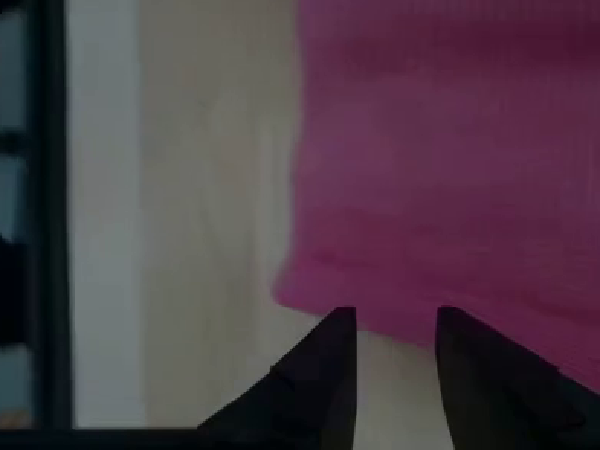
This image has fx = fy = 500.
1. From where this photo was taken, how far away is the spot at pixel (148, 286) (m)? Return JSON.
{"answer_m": 0.164}
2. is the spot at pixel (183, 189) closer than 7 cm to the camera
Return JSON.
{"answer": false}
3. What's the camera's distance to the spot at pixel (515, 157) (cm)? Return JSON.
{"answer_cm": 11.8}
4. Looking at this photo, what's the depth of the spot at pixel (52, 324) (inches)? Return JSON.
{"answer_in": 7.1}
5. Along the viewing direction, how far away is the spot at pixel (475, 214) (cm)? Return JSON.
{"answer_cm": 12.2}
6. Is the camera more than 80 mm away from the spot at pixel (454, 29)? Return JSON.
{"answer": true}
